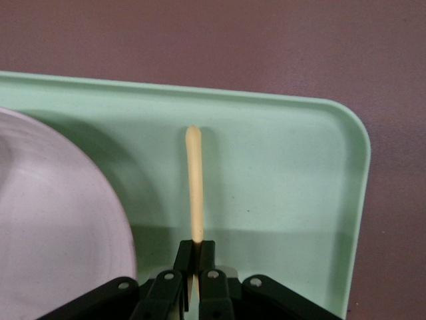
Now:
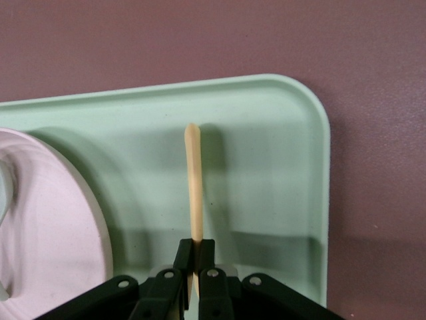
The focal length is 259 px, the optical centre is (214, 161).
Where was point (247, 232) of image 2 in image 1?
[281, 237]
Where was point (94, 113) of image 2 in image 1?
[120, 104]
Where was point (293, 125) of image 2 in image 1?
[335, 145]
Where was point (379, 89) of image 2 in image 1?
[400, 124]
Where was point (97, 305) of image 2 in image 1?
on the gripper
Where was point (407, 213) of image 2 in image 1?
[407, 221]
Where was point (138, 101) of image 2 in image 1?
[180, 100]
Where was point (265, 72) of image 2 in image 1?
[314, 95]
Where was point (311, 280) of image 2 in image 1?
[331, 277]
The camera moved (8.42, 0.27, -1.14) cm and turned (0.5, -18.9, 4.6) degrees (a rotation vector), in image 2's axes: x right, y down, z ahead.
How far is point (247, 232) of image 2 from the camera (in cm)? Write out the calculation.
Match in image 1: (281, 237)
Lens distortion: small
Corrected for the turn = (281, 237) rotated by (-0.5, 18.9, -4.6) degrees = (393, 242)
Shift in x = 393 - 247 = 146 px
Pixels from centre = 393 - 214 = 179 px
Depth = (focal length * move right - pixels from centre * move ahead) / shift = (259 * 8.42 - 179 * (-1.14)) / 146 = (2180.78 - (-204.06)) / 146 = 2384.84 / 146 = 16.3 cm
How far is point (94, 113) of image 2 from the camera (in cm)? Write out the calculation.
Match in image 1: (120, 104)
Lens distortion: small
Corrected for the turn = (120, 104) rotated by (-0.5, 18.9, -4.6) degrees = (205, 114)
Shift in x = 205 - 94 = 111 px
Pixels from centre = 205 - 214 = -9 px
Depth = (focal length * move right - pixels from centre * move ahead) / shift = (259 * 8.42 - (-9) * (-1.14)) / 111 = (2180.78 - 10.26) / 111 = 2170.52 / 111 = 19.6 cm
